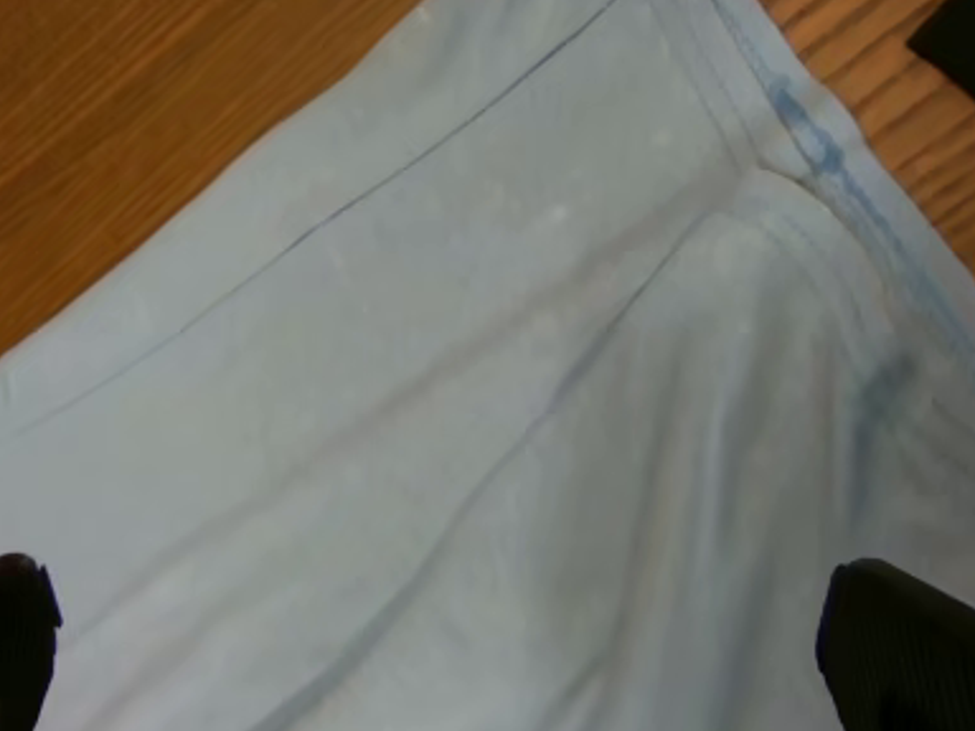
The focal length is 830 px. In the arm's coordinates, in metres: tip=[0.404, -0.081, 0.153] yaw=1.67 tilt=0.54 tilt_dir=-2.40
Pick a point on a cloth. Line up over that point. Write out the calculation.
Cloth: pixel (554, 364)
Going straight down, the gripper lands at: (622, 415)
Gap right in the image ≈ -0.021 m
Gap up in the image ≈ 0.015 m
Image right, in the arm's axes = (cos(yaw), sin(yaw)) = (cos(1.67), sin(1.67)) = (-0.099, 0.995)
Image up, in the arm's axes = (-sin(yaw), cos(yaw)) = (-0.995, -0.099)
Move = gap right × image right + gap up × image up = -0.021 × (-0.099, 0.995) + 0.015 × (-0.995, -0.099) = (-0.013, -0.022) m
Goal = tip + move = (0.404, -0.081) + (-0.013, -0.022) = (0.391, -0.103) m
Distance to move = √((-0.013)² + (-0.022)²) = 0.026 m
Already lined up (within 0.02 m)? 0.026 ≥ 0.02, so no
